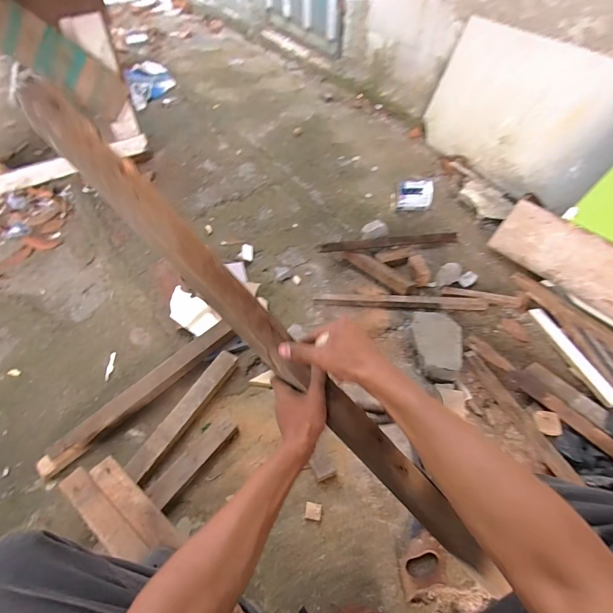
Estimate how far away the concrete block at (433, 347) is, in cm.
107.5
